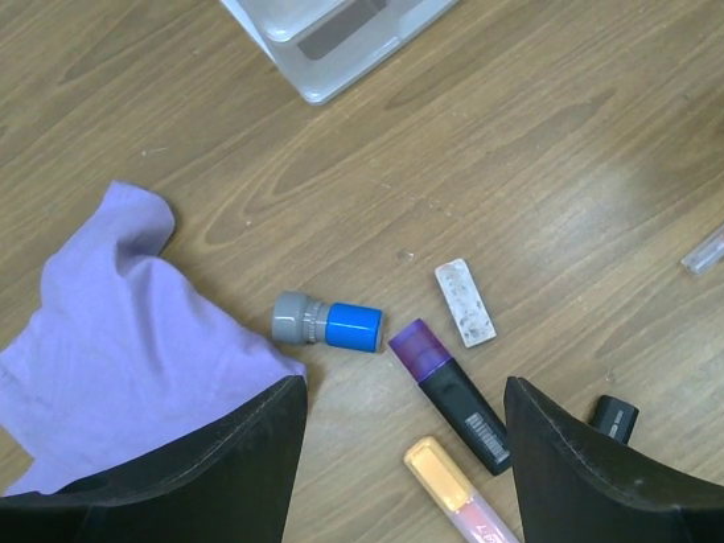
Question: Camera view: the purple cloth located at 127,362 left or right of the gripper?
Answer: Left.

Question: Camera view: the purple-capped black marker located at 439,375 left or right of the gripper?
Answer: Right.

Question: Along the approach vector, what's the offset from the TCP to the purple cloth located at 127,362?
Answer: 9.7 centimetres.

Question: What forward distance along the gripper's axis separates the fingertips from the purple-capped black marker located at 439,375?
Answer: 9.6 centimetres.

